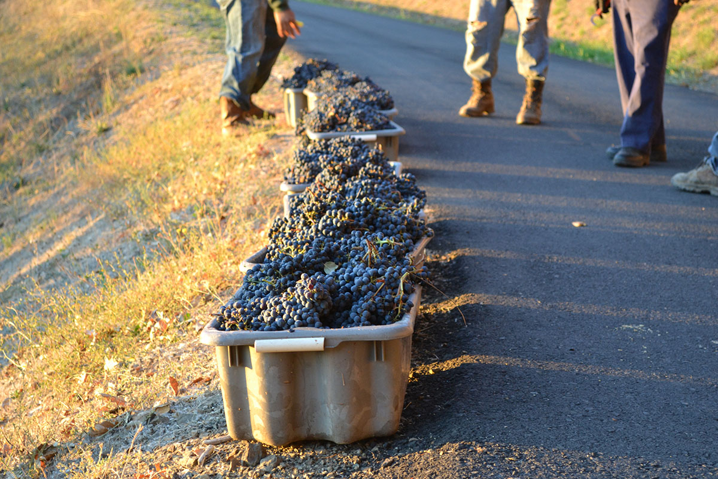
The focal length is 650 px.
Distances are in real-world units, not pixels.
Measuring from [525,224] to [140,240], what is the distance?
3634 mm

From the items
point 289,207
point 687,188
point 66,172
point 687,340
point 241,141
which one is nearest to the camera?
point 687,340

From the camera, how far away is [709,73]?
1083cm

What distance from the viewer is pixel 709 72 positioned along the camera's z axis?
1088 centimetres

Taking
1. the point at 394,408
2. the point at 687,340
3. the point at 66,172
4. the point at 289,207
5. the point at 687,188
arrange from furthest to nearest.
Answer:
1. the point at 66,172
2. the point at 687,188
3. the point at 289,207
4. the point at 687,340
5. the point at 394,408

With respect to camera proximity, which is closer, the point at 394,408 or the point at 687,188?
the point at 394,408

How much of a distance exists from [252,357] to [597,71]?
1032cm

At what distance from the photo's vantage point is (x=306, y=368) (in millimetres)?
2396

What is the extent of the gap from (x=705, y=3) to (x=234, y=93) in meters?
12.9

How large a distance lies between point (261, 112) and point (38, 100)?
24.0 feet

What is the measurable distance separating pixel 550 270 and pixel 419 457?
1832 millimetres

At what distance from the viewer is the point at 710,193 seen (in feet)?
16.5

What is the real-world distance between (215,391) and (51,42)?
14.7 m

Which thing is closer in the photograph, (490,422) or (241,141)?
(490,422)

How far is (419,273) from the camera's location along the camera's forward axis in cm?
280

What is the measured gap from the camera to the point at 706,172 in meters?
5.01

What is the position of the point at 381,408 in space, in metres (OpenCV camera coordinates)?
(0.08, 0.63, 2.44)

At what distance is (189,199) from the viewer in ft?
20.9

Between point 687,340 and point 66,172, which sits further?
point 66,172

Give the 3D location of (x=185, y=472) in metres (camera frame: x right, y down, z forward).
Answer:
(-0.66, 0.89, 2.50)

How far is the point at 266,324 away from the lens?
241 centimetres

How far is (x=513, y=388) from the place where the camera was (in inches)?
107

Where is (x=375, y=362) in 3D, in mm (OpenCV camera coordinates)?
(60, 449, 2387)
